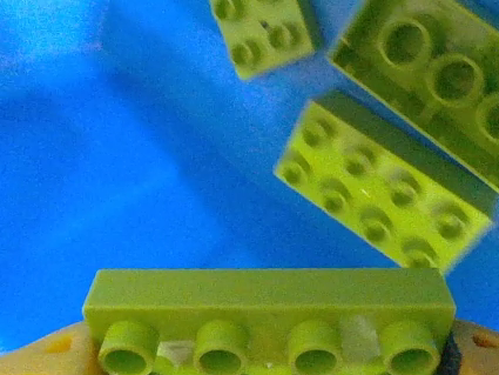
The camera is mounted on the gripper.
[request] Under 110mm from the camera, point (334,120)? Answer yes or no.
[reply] no
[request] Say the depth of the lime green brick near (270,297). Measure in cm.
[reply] approx. 7.9cm
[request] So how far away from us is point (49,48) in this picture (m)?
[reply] approx. 0.189m
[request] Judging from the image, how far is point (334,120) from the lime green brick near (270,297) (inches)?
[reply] approx. 3.0in
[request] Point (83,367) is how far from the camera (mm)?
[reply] approx. 74mm
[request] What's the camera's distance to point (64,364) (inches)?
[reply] approx. 3.0in
